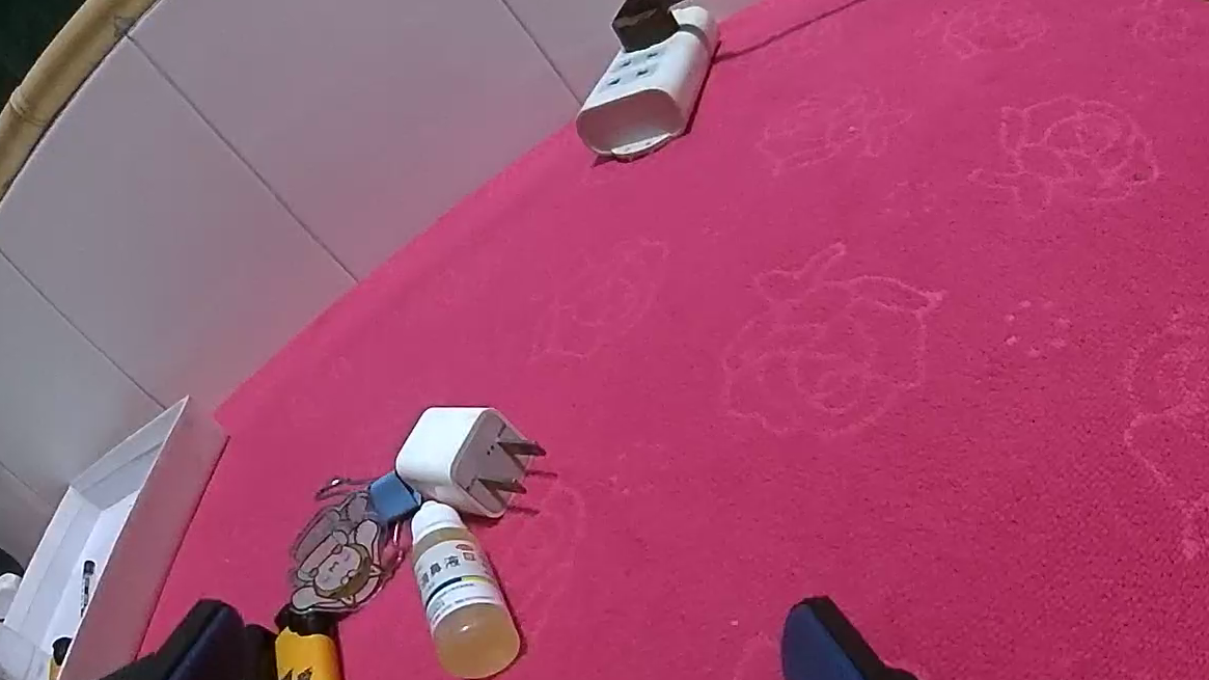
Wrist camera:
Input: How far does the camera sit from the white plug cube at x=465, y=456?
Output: 17.9 cm.
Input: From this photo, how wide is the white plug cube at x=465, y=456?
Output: 4.0 cm.
